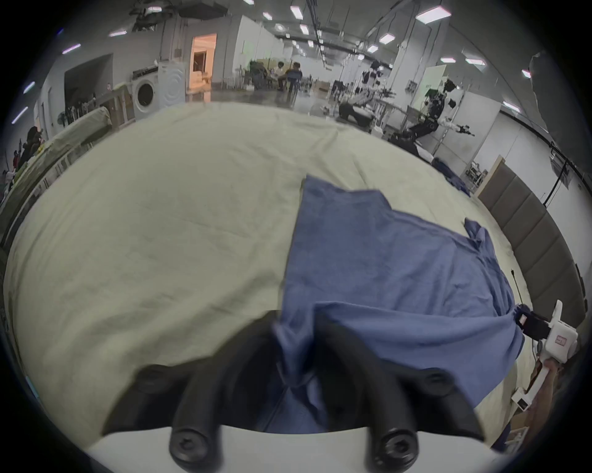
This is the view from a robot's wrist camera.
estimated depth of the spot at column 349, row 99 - 295.2 cm
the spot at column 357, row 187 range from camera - 29.3 cm
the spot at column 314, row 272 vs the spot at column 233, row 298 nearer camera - The spot at column 233, row 298
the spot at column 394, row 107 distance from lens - 270.3 cm
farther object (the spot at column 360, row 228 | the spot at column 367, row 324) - The spot at column 360, row 228
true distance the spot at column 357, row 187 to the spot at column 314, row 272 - 20.1 cm
